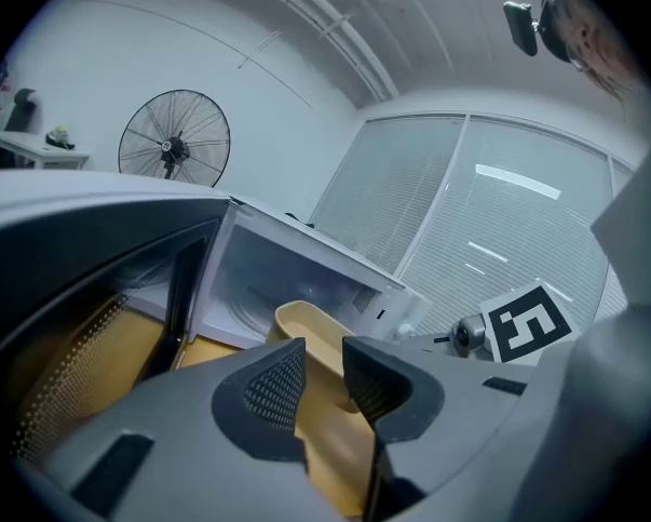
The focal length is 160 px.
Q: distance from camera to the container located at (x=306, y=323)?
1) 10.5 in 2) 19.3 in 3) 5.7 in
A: 1) 10.5 in
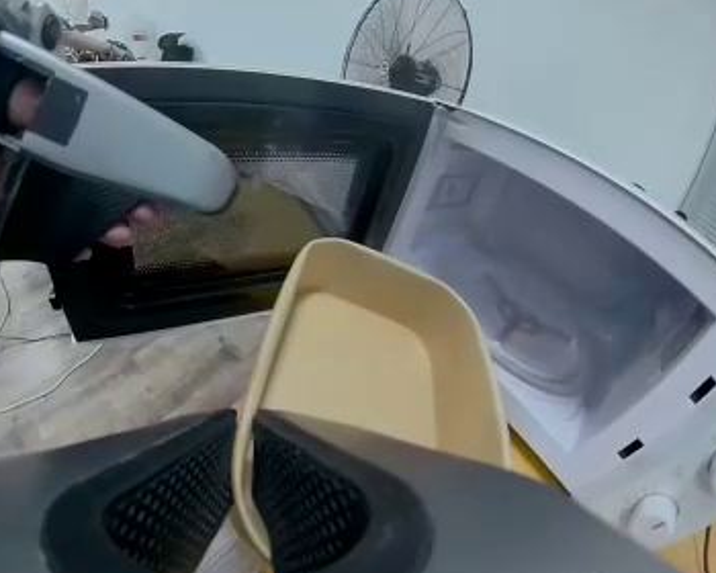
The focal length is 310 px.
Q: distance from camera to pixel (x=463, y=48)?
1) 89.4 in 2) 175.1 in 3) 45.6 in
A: 3) 45.6 in
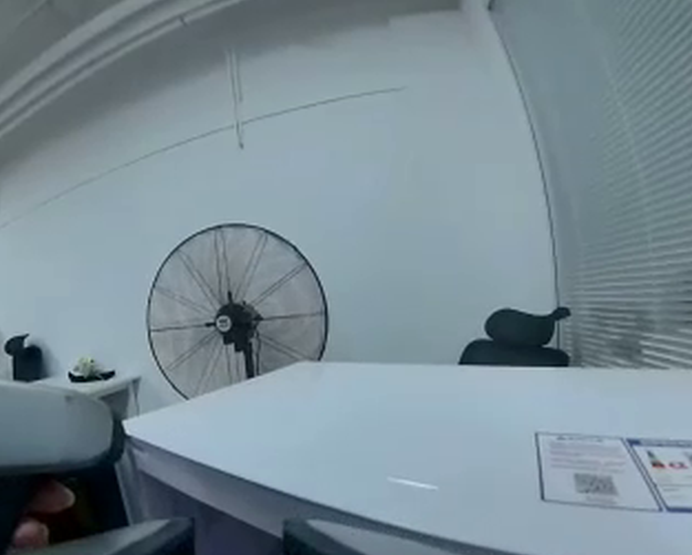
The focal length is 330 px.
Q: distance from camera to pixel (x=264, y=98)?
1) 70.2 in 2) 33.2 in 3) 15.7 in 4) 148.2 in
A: 1) 70.2 in
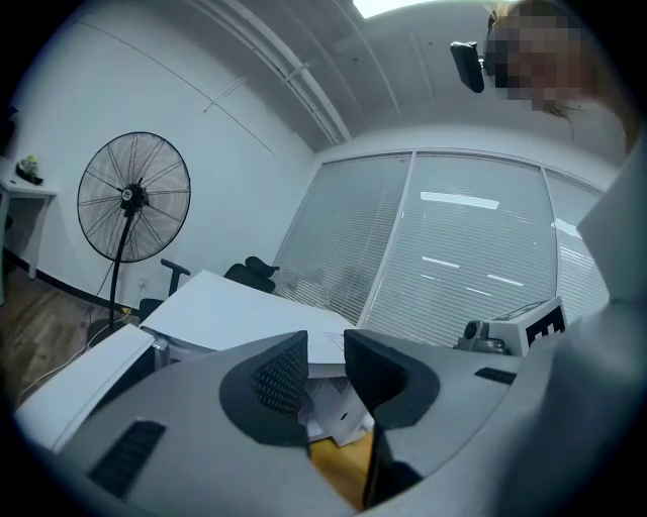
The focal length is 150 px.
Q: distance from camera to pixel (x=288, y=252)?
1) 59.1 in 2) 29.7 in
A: 1) 59.1 in
